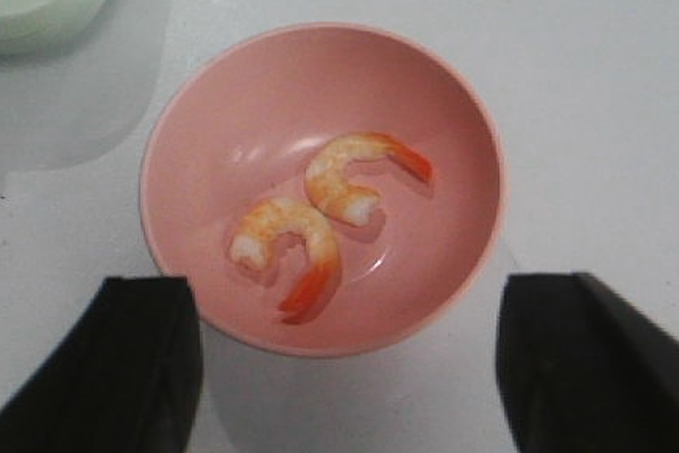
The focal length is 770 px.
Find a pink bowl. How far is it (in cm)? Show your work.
Location: (236, 139)
Endpoints: (211, 63), (436, 314)
Span in pixels = sqrt((436 - 211)^2 + (314 - 63)^2) = 337 px
Actual span: about 13.3 cm
Depth = focal length * actual span / span in pixels = 770 * 13.3 / 337 = 30.4 cm
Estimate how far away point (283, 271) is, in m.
0.323
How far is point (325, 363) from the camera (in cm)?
31.5
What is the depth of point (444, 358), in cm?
31.3
